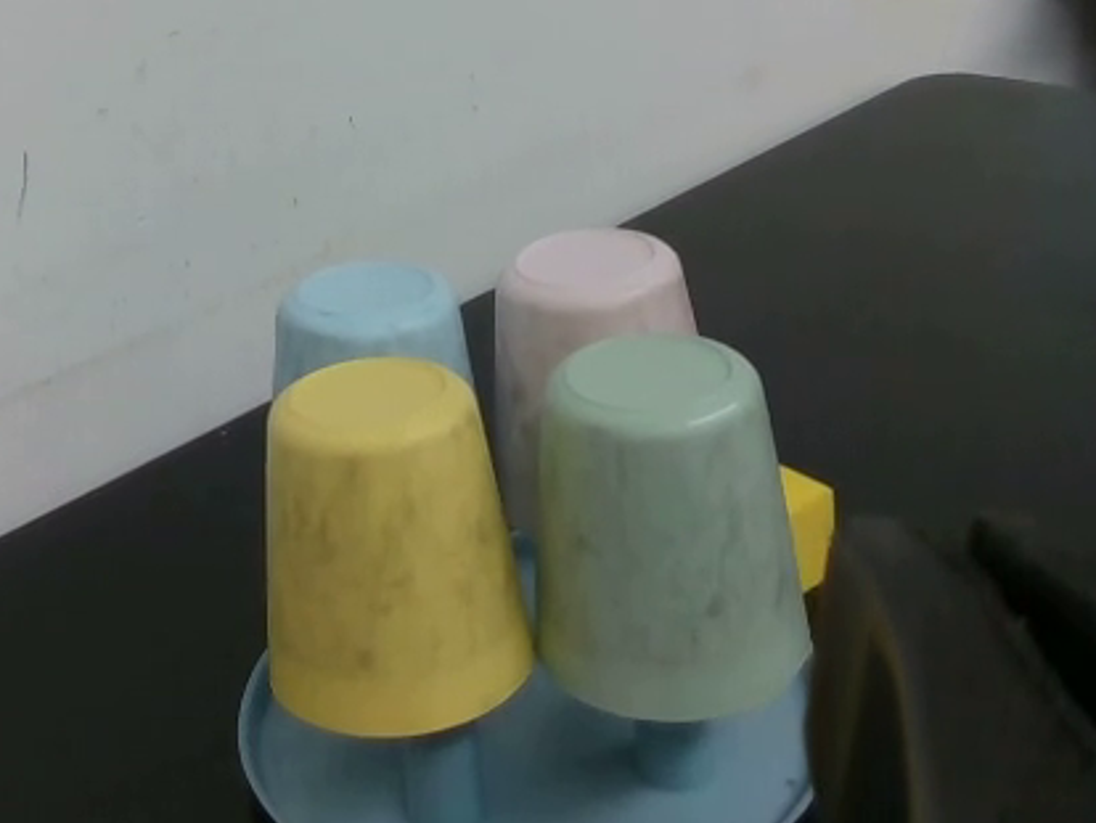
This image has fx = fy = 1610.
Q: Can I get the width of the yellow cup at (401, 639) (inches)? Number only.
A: 2.4
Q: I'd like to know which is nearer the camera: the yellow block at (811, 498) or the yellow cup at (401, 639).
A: yellow cup
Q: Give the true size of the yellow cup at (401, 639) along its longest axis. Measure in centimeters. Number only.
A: 9.5
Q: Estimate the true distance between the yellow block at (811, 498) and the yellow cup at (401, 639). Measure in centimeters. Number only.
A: 24.4
